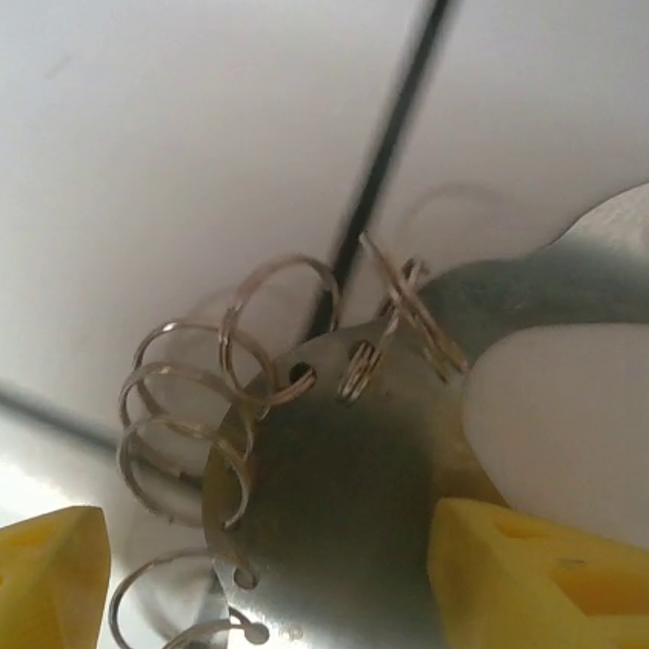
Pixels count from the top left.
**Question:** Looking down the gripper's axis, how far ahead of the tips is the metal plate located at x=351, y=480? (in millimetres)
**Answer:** 5 millimetres.

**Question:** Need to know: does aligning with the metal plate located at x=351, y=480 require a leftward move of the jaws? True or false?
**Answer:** False.

